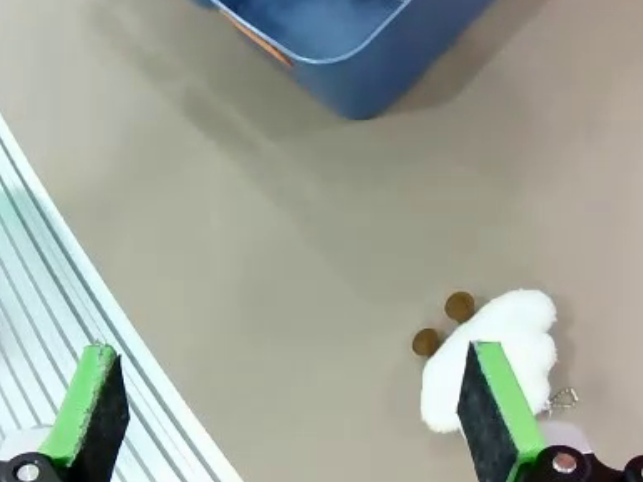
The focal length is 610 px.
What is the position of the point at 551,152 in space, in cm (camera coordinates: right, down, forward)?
(16.9, -6.2, 41.8)

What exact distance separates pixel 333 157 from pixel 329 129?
26mm

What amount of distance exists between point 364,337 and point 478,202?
4.90 inches

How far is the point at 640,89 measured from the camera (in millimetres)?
410

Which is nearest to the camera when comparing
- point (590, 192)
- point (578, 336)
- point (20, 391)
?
point (578, 336)

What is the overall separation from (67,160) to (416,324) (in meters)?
0.366

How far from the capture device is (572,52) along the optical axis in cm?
43.6

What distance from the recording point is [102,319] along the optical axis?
26.05 inches

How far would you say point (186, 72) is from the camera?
53.8 cm

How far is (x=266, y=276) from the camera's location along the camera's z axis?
1.485 feet

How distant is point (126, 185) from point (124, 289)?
95 mm

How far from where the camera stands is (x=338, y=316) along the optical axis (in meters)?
0.428

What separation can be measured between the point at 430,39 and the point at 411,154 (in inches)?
3.45

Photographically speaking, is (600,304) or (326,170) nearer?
(600,304)

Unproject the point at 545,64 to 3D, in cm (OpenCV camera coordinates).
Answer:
(17.7, -13.5, 43.9)

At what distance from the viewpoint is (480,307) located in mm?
401

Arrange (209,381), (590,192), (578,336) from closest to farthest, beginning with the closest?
1. (578,336)
2. (590,192)
3. (209,381)

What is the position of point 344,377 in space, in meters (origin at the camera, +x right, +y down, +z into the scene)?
(0.017, 0.095, 0.413)

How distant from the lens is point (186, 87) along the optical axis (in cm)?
53.2

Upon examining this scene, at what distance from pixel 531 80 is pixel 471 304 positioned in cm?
18.3

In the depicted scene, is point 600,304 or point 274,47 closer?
point 600,304

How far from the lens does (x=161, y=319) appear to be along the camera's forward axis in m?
0.468

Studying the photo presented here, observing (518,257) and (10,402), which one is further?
(10,402)
